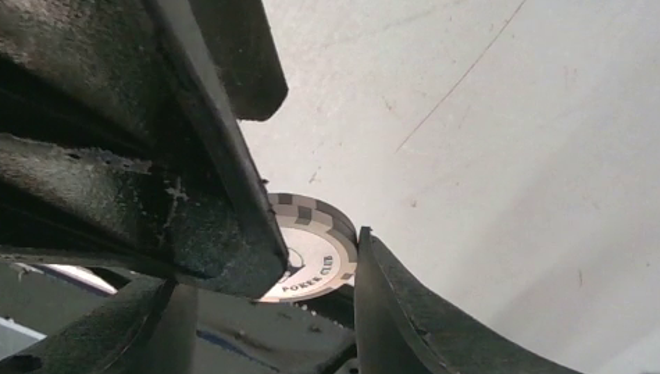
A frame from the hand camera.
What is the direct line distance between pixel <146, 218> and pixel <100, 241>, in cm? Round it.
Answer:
1 centimetre
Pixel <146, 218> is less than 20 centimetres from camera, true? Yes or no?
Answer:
Yes
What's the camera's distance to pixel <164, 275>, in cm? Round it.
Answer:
11 centimetres
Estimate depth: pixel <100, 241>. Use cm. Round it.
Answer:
10 centimetres
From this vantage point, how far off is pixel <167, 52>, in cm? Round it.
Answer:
7 centimetres
